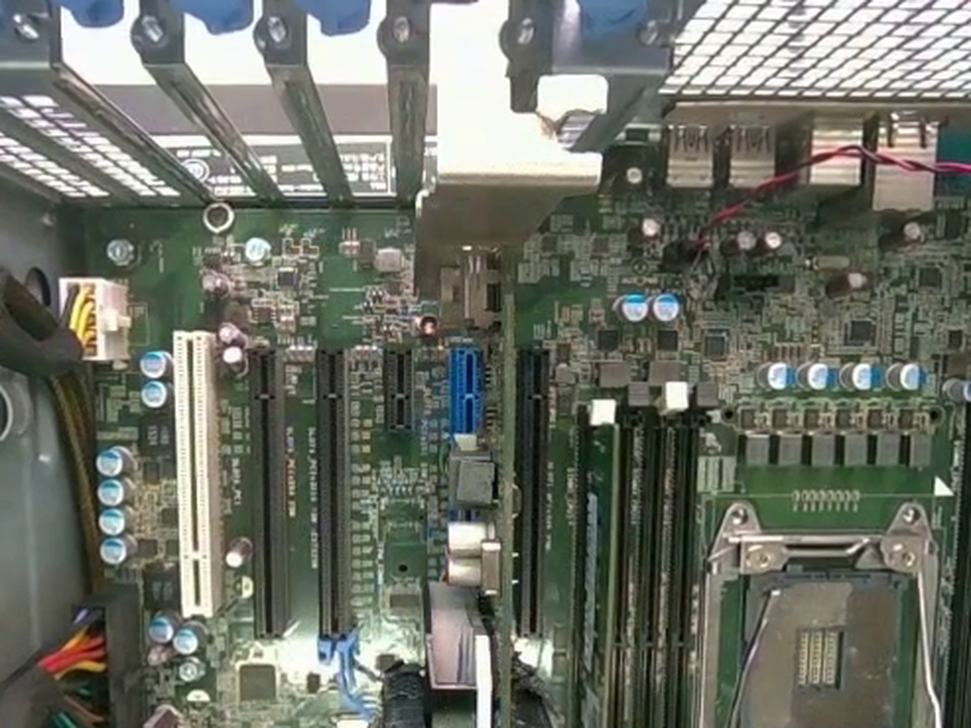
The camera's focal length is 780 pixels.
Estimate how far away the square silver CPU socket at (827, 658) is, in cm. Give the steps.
True size ≈ 7.6 cm
Endpoints: (700, 658), (930, 658)
Size in the image = 930 − 700 = 230 px
Distance from the camera = focal length × true size / size in the image = 780 × 7.6 / 230 = 25.8 cm
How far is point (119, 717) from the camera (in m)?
0.228
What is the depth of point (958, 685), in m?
0.251
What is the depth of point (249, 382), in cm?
23.6
